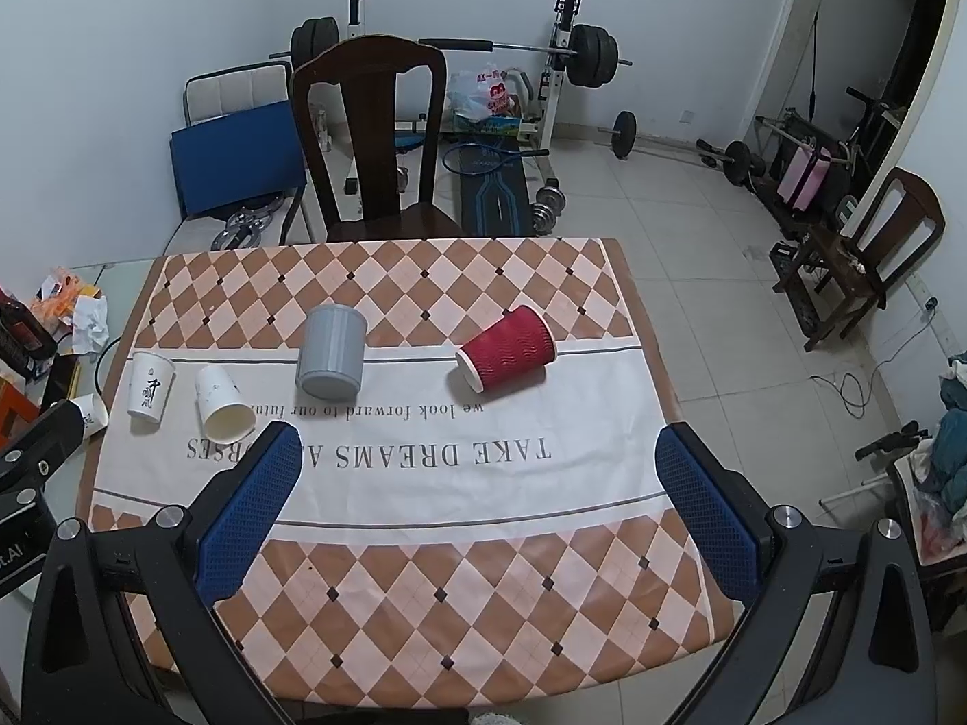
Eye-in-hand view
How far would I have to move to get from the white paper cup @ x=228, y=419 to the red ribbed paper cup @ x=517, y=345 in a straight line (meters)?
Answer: Just about 0.381 m.
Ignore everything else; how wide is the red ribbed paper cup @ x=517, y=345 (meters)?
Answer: My estimate is 0.071 m.
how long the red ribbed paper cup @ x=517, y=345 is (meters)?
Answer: Approximately 0.118 m.
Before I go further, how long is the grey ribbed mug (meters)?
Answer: It measures roughly 0.122 m.
